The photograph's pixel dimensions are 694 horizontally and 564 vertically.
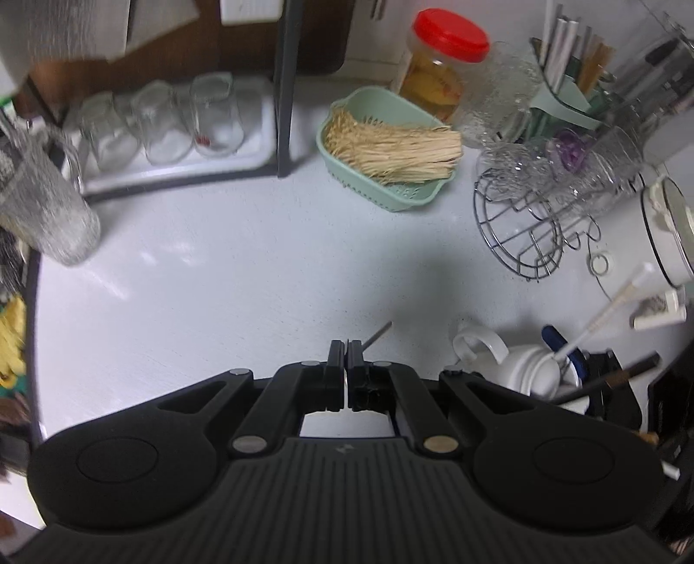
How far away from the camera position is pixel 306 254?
33.6 cm

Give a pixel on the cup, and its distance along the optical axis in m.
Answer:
[528, 369], 0.222 m

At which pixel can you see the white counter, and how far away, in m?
[216, 282], 0.308 m

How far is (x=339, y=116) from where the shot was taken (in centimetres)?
32.3

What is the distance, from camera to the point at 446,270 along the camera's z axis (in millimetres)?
366

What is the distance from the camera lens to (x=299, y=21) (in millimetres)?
172

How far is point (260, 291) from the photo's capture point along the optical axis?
12.41 inches

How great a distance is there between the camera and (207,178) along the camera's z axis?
329 mm

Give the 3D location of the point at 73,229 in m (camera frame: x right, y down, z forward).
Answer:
(-0.278, -0.046, 0.247)

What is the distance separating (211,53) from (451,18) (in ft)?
0.887

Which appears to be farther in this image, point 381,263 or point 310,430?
point 381,263

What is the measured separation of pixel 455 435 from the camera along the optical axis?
0.063 meters

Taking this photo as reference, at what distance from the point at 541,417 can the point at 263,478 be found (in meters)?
0.064

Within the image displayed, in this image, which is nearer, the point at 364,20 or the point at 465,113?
the point at 364,20

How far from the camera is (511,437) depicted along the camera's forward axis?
58 mm

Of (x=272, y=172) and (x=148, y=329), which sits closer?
(x=148, y=329)

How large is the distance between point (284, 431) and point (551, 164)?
0.374 metres

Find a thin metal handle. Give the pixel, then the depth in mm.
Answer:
[377,334], 326 mm

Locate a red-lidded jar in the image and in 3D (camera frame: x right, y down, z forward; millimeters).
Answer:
(442, 65), at (106, -230, 298)

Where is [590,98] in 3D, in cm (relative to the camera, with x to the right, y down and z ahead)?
(39.5, -28.3, 35.8)

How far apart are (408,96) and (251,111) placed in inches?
7.57
